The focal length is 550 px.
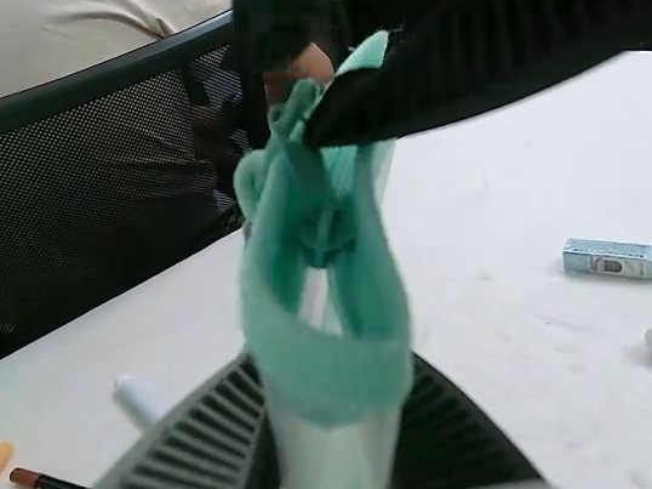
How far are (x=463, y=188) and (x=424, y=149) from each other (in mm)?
97

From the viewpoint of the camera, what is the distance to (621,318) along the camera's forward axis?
303 mm

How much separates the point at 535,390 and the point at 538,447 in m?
0.03

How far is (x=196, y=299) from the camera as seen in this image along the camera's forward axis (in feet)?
1.46

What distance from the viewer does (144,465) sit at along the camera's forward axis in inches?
3.59

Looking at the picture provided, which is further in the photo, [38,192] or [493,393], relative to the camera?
[38,192]

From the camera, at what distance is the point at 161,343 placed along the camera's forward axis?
0.41 meters

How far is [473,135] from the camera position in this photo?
540mm

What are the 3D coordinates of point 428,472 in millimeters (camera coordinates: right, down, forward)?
(18, 39, 95)

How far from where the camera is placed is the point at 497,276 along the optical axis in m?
0.36

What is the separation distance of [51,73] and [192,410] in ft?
2.07

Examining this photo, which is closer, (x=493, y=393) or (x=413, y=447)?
(x=413, y=447)

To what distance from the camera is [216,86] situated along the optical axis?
65.8 centimetres

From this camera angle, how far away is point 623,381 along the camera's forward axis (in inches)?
10.61

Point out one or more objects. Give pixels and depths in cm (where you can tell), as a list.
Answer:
- pouch (320, 254)
- pale blue box (613, 259): 32.6 cm

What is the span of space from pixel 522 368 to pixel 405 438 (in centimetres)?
21.5

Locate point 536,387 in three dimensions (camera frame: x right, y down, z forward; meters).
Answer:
(0.109, 0.074, 0.282)
